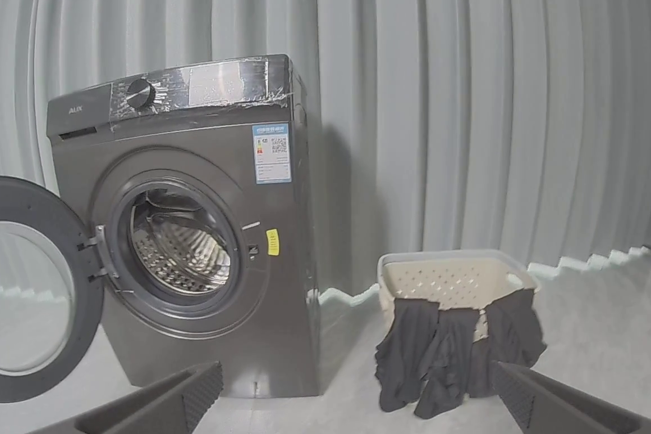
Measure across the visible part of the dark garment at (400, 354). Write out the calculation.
Physical size ≈ 9.9 cm
Opposite edges: (376, 348), (421, 359)
Apparent size = √((421 - 376)² + (359 - 348)²) = 46 px
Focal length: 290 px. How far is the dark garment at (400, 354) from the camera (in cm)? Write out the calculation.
Depth = focal length · physical size / apparent size = 290 · 9.9 / 46 = 62.4 cm
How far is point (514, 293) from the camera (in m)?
0.59
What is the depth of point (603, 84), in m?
1.08
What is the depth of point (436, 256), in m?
0.84
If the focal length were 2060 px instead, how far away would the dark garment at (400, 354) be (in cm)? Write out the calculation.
Depth = focal length · physical size / apparent size = 2060 · 9.9 / 46 = 443.3 cm
